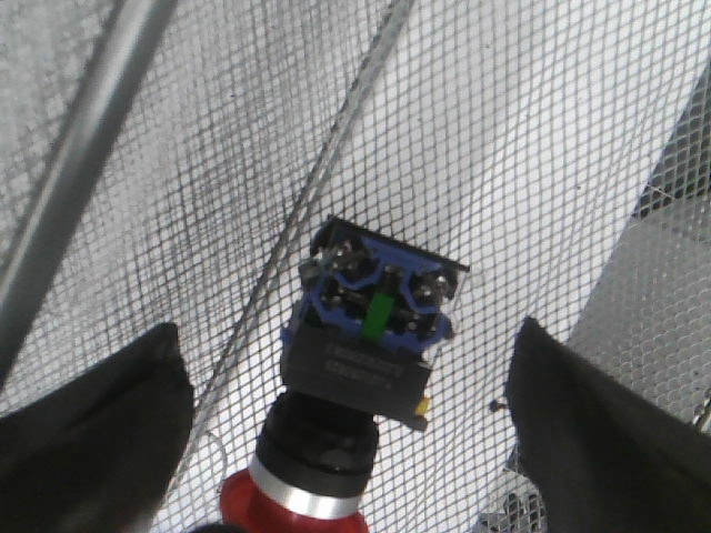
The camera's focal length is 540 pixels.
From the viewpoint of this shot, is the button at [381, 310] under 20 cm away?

Yes.

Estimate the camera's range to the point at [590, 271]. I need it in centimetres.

The depth is 24.2 cm.

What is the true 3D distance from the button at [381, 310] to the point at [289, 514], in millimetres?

49 mm or so.

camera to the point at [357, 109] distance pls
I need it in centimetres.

Around 23.1 cm.

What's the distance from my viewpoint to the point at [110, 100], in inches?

3.0 in, roughly.

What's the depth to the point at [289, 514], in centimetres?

Its depth is about 12.1 cm.

